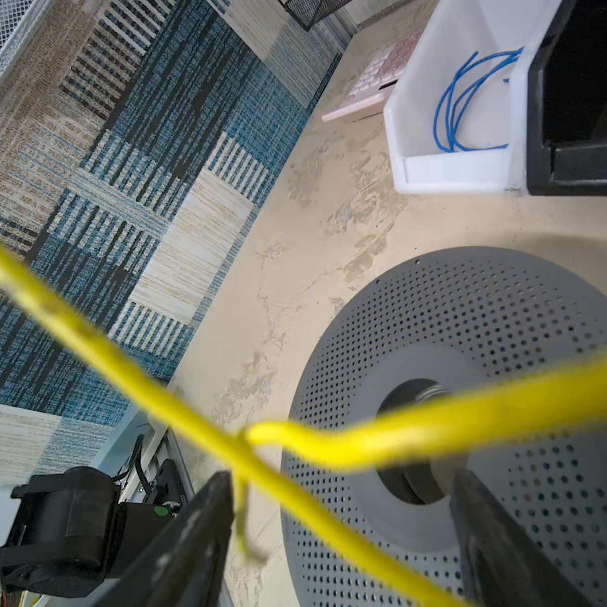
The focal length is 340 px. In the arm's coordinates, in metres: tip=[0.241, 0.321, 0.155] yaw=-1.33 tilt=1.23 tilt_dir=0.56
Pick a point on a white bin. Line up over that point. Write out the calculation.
White bin: at (487, 26)
Spot straight below the gripper: (518, 529)
Error right in the picture ~ 0.098 m, after correcting for the viewing angle (in raw pixels, the point is left of the landing spot)
Error up in the picture ~ 0.358 m
Picture right, in the arm's axes = (cos(yaw), sin(yaw)) = (cos(-1.33), sin(-1.33)) = (0.238, -0.971)
Picture up, in the arm's axes = (-sin(yaw), cos(yaw)) = (0.971, 0.238)
Move = error right * picture right + error up * picture up = 0.098 * (0.238, -0.971) + 0.358 * (0.971, 0.238) = (0.371, -0.010) m
Target = tip + move = (0.241, 0.321) + (0.371, -0.010) = (0.612, 0.311) m
Length of the move = sqrt(0.371**2 + (-0.010)**2) = 0.371 m
Already lined up (within 0.02 m)? 0.371 >= 0.02, so no
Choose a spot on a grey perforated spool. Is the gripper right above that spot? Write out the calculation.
Grey perforated spool: at (470, 317)
Spot straight below the gripper: (518, 529)
Error right in the picture ~ 0.025 m, after correcting for the viewing angle (in raw pixels, the point is left of the landing spot)
Error up in the picture ~ 0.079 m
Picture right, in the arm's axes = (cos(yaw), sin(yaw)) = (cos(-1.33), sin(-1.33)) = (0.238, -0.971)
Picture up, in the arm's axes = (-sin(yaw), cos(yaw)) = (0.971, 0.238)
Move = error right * picture right + error up * picture up = 0.025 * (0.238, -0.971) + 0.079 * (0.971, 0.238) = (0.083, -0.005) m
Target = tip + move = (0.241, 0.321) + (0.083, -0.005) = (0.324, 0.316) m
Length of the move = sqrt(0.083**2 + (-0.005)**2) = 0.083 m
Lined up (within 0.02 m)? 0.083 >= 0.02, so no
